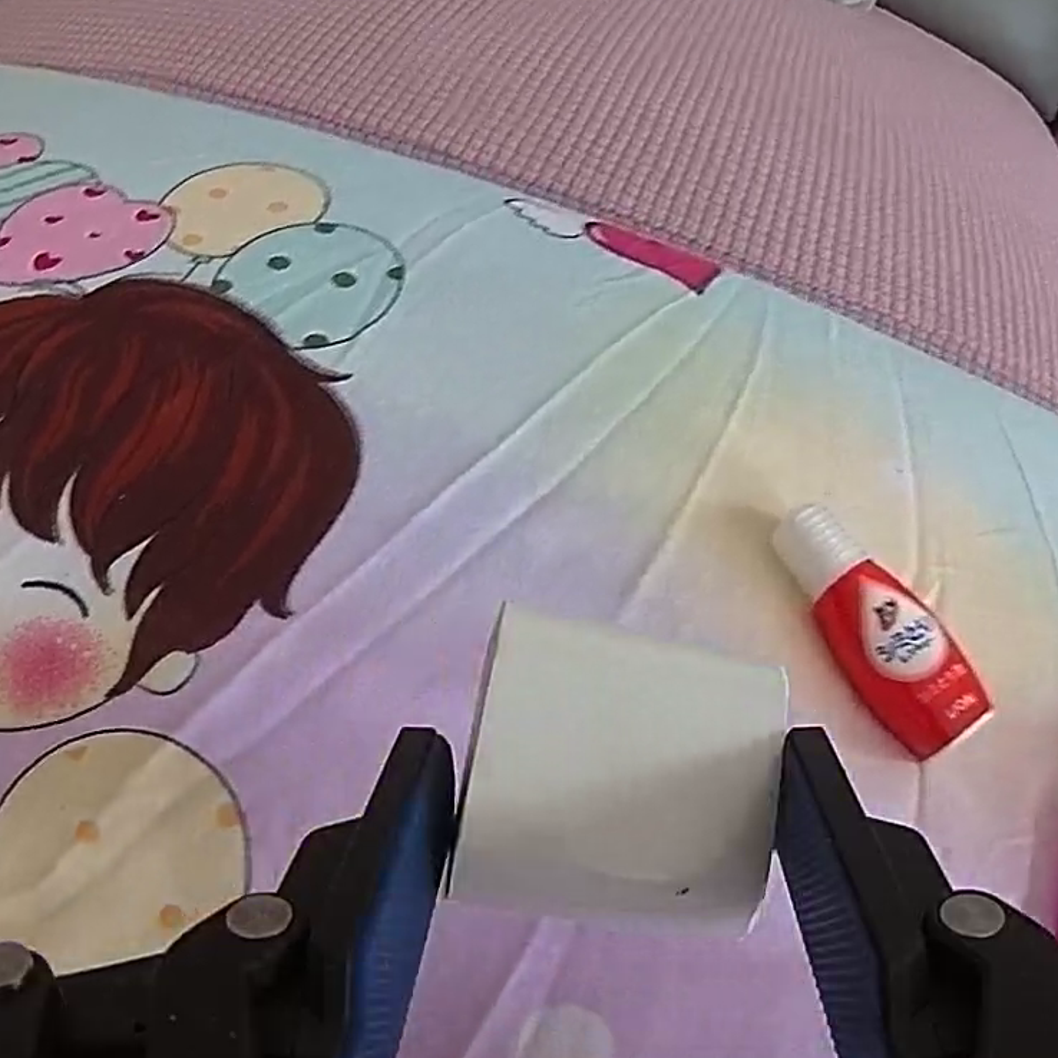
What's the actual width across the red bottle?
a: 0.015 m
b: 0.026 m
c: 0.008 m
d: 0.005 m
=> b
